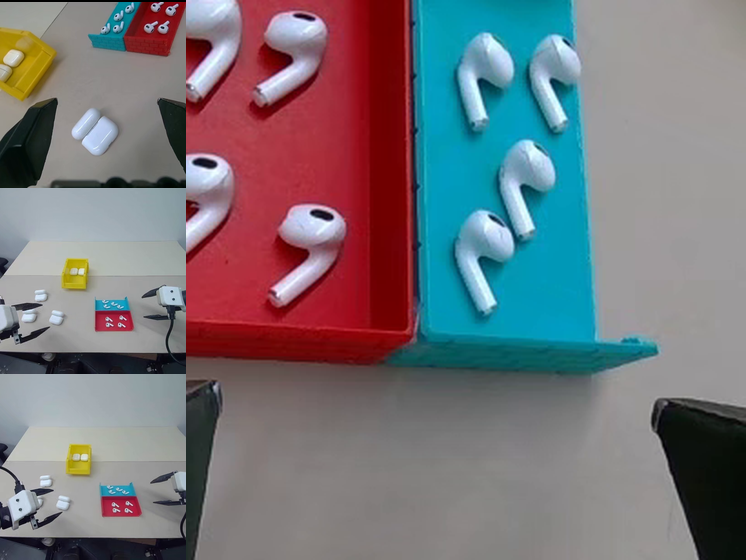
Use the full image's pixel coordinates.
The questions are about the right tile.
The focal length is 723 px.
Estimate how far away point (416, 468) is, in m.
0.197
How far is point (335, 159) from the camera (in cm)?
21.1
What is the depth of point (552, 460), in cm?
21.1
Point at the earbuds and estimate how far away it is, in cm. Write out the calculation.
Pixel: (208, 182)
Opposite edges: (193, 248), (203, 154)
Apparent size = sqrt((203 - 193)**2 + (248 - 154)**2) = 95 px
Physical size ~ 2.5 cm
Distance from the camera = focal length * physical size / apparent size = 723 * 2.5 / 95 = 19.0 cm
